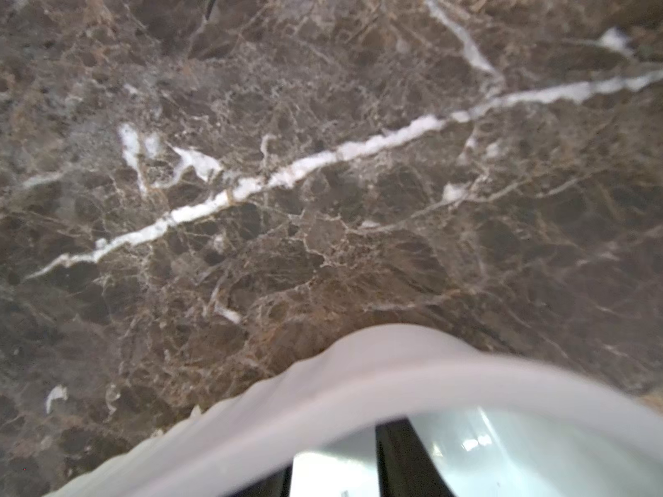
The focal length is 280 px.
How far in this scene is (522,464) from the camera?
0.325ft

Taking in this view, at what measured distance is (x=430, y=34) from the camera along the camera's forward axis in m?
0.101

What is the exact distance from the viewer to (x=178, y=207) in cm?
10.9

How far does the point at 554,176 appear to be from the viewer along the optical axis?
0.321ft

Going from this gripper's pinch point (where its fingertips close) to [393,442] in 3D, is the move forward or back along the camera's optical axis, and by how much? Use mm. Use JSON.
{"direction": "back", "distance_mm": 20}

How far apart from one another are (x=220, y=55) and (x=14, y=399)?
15.6 centimetres

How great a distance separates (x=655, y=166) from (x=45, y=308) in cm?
23.4

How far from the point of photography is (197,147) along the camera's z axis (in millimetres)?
108

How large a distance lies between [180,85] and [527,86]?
0.128 metres

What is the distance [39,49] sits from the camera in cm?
11.3

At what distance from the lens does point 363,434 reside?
101 mm

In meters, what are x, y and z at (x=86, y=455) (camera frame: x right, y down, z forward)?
(-0.100, 0.079, 0.114)

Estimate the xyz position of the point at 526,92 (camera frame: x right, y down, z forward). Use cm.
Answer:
(6.8, -5.1, 9.8)

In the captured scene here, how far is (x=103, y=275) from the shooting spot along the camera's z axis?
112 millimetres

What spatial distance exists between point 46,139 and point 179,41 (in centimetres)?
6.6

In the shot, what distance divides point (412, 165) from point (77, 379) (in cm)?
15.5

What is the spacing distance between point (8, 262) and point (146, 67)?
0.095 m

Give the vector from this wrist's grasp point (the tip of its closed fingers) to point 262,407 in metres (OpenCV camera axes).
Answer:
(-0.026, 0.003, 0.006)

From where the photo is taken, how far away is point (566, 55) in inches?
3.82

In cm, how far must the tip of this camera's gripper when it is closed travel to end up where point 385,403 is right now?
1.8

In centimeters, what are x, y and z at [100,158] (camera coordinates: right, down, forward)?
(-9.2, -3.4, 11.2)

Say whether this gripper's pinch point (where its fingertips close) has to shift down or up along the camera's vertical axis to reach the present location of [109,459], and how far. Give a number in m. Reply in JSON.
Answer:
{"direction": "down", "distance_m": 0.029}
